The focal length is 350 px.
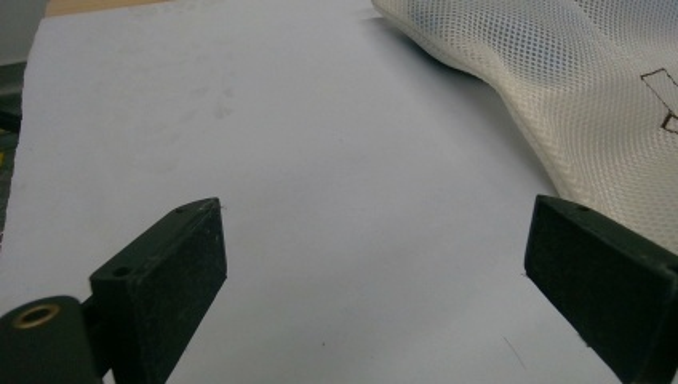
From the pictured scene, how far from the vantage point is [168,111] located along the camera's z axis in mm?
237

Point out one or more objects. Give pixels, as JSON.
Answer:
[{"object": "cream mesh zip bag", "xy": [590, 88]}]

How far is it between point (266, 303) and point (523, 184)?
0.524 feet

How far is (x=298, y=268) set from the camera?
0.169 m

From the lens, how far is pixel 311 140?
0.728ft

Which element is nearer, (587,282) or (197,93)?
(587,282)

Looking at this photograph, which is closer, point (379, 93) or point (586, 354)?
point (586, 354)

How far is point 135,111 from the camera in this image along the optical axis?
0.236 m

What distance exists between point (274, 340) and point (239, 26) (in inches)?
10.66

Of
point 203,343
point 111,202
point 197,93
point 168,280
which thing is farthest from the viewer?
point 197,93

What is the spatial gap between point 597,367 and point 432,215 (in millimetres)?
96

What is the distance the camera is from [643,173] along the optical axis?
20.5cm

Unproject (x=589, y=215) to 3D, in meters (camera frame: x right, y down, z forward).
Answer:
(0.060, 0.005, 0.082)

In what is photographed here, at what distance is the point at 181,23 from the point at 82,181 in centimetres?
18.3

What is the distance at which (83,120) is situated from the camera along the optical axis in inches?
9.02

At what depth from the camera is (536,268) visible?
9.3 cm

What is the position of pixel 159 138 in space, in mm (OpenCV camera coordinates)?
(-115, -34, 220)

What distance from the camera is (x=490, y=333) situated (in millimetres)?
153
